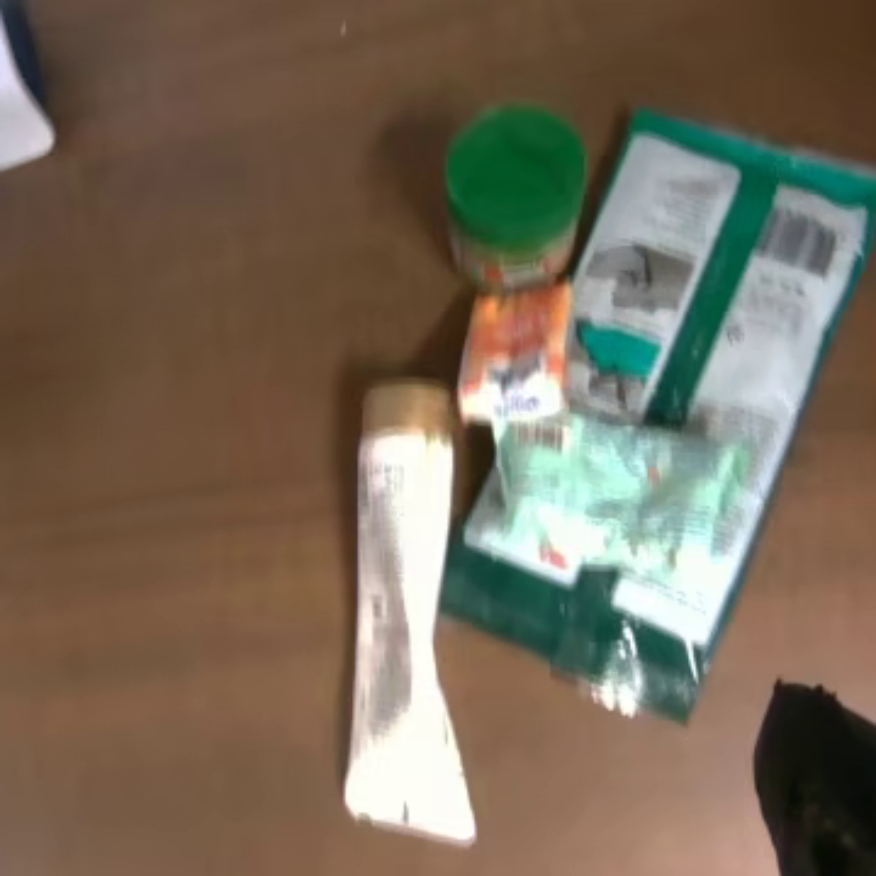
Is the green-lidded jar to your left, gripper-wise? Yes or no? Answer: no
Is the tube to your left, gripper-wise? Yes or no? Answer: no
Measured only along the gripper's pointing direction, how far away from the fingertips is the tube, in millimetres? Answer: 213 millimetres
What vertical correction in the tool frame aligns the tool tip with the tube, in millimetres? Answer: down 255 millimetres
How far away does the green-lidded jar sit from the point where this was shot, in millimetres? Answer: 376 millimetres
